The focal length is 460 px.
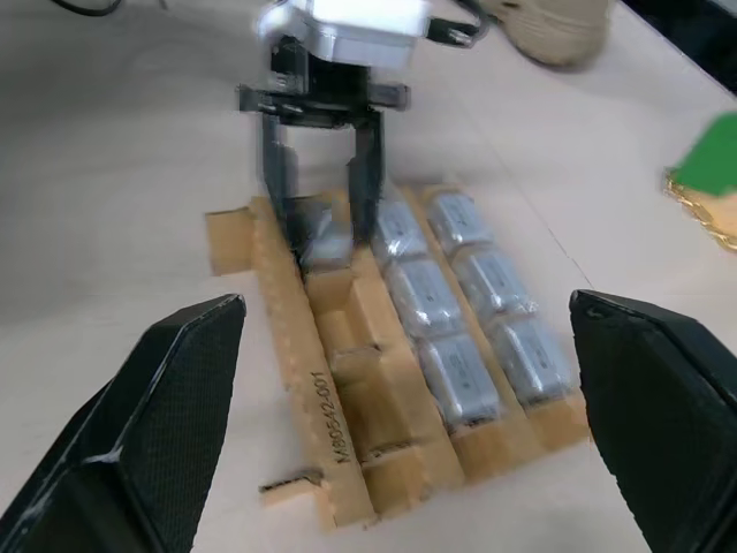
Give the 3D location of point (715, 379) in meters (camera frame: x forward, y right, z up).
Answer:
(0.061, 0.048, -0.014)

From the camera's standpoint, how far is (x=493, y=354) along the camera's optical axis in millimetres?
242

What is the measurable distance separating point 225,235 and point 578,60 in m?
0.430

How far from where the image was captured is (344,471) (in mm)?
192

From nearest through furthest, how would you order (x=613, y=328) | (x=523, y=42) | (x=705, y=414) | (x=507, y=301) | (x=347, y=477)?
1. (x=705, y=414)
2. (x=613, y=328)
3. (x=347, y=477)
4. (x=507, y=301)
5. (x=523, y=42)

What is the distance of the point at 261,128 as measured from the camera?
0.234 meters

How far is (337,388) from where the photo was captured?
23.2cm

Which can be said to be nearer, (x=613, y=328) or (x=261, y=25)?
(x=613, y=328)

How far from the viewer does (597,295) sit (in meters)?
0.091

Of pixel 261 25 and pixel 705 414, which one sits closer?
pixel 705 414

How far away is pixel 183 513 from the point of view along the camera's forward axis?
0.224ft

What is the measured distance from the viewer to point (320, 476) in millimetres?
194

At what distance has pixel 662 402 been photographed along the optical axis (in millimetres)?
68

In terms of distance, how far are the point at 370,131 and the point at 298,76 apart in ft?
0.151

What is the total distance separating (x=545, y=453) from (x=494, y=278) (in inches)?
3.71

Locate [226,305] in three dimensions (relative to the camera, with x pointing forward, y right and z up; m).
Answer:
(0.093, -0.027, -0.006)

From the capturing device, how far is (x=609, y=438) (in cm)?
8.3

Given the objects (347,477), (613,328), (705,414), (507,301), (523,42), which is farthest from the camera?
(523,42)

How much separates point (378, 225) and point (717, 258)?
1.038 feet

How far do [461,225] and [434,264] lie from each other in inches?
1.62

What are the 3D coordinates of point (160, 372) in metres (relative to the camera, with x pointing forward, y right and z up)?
(0.065, -0.029, -0.014)

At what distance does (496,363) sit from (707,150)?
0.930 ft

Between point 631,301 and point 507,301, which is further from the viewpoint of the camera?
point 507,301
